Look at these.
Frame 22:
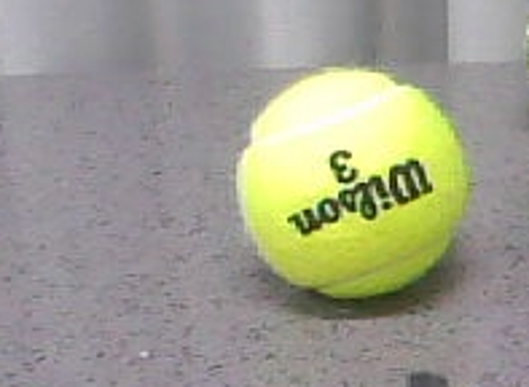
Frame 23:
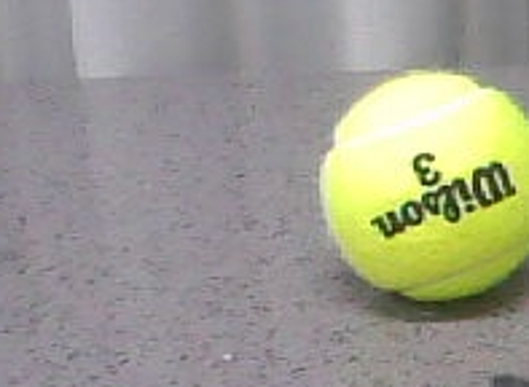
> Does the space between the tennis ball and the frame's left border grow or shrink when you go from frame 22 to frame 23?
Grow
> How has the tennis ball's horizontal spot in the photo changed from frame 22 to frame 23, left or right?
Right
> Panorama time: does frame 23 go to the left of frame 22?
Yes
